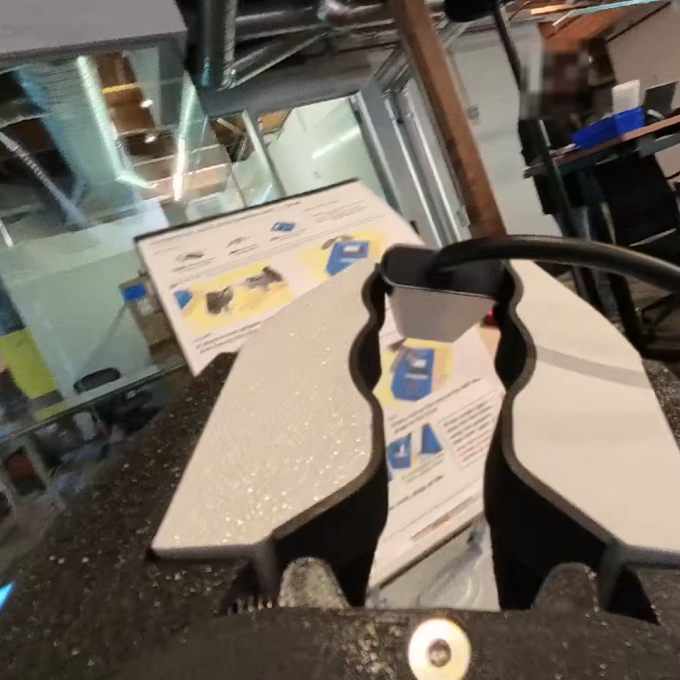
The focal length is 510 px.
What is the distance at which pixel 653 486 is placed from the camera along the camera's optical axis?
64 mm

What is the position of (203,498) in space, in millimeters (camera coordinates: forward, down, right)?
(75, 20, -17)

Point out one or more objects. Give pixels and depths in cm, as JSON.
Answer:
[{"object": "brown wooden post", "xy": [440, 112], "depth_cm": 302.8}]

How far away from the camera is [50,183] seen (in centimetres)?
549.4

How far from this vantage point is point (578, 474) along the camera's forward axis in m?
0.068

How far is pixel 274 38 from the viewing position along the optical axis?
352.7cm

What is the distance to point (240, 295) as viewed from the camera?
0.558 metres

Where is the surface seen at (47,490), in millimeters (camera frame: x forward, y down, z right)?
(5516, 1327, -2548)

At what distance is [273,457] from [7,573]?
451.5 centimetres

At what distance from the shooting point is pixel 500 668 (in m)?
0.049

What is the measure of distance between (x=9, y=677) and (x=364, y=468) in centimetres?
4.1

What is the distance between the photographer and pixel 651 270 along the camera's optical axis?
0.300 feet

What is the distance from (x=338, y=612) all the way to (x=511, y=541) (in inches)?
1.19

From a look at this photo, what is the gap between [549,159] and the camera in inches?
76.08
